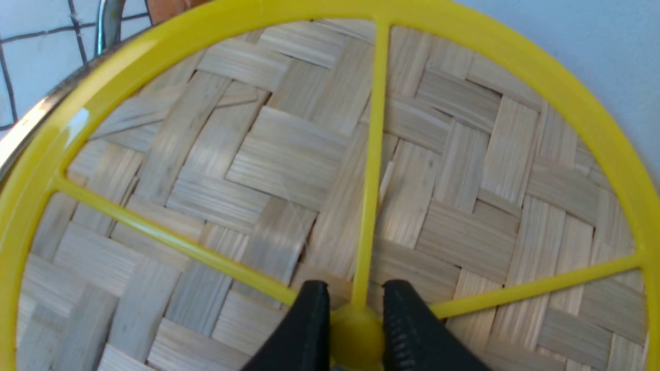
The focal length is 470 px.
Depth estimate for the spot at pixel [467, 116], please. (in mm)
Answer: 144mm
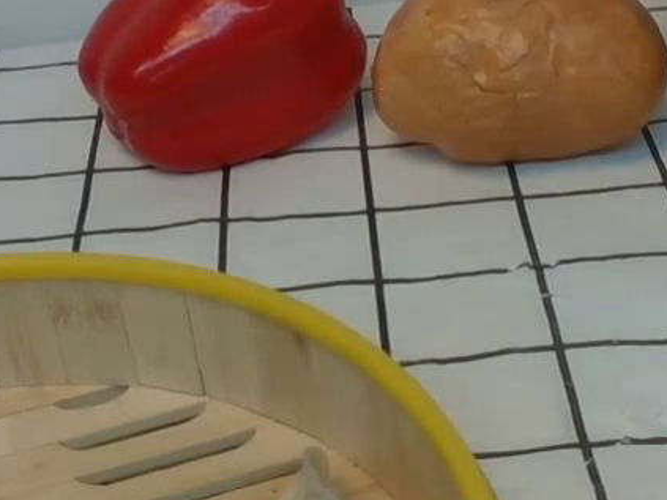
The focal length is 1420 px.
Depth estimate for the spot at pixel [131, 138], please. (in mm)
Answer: 472mm
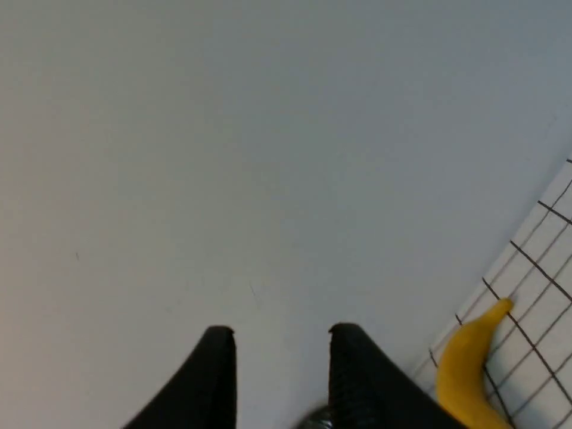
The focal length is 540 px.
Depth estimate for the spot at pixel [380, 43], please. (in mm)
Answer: 514mm
